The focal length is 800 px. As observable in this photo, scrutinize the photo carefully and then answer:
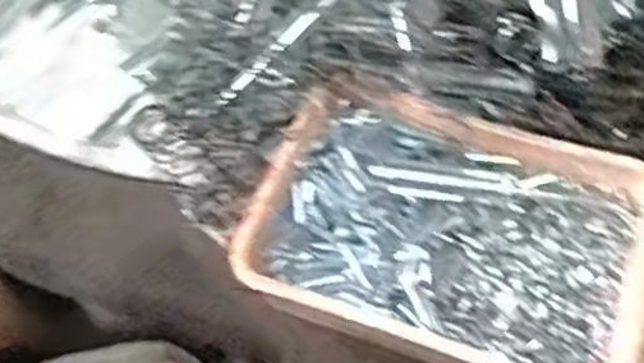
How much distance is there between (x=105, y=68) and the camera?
1.670 ft

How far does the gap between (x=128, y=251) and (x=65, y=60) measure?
0.148 m

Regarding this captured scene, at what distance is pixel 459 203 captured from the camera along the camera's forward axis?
42.7 cm

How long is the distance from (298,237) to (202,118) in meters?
0.104

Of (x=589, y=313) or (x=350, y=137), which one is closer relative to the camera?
(x=589, y=313)

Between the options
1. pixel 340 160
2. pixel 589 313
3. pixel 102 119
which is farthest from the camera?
pixel 102 119

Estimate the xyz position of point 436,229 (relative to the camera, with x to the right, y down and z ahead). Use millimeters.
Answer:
(62, 26, 422)

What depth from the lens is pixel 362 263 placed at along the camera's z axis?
16.21 inches

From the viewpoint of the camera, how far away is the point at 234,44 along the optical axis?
47.7cm

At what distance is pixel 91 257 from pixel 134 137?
7.8 centimetres

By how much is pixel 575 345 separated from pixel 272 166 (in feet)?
0.596

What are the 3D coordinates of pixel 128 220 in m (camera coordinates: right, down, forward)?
(-0.104, 0.022, 0.450)

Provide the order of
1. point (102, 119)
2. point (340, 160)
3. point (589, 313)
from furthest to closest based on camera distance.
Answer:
point (102, 119)
point (340, 160)
point (589, 313)

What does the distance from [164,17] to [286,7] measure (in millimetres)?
80

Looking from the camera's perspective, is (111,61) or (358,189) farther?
(111,61)

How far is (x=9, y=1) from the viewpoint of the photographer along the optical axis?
55.2 cm

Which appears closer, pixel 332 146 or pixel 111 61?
pixel 332 146

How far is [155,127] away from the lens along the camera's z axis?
18.84 inches

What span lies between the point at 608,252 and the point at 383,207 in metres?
0.123

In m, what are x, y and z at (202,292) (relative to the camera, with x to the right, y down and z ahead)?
(-0.062, 0.059, 0.428)

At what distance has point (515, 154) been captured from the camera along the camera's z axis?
437mm

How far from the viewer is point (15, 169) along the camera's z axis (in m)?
0.482

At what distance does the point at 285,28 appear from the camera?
473 millimetres
